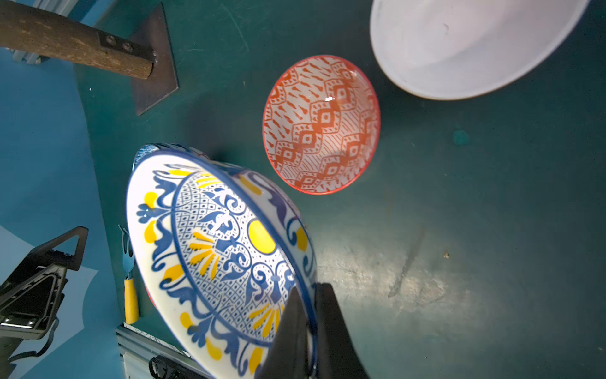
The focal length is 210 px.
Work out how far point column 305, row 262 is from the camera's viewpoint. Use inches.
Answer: 3.1 in.
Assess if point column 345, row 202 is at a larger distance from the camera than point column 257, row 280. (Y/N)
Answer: Y.
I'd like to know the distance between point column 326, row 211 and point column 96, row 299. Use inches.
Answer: 27.8 in.
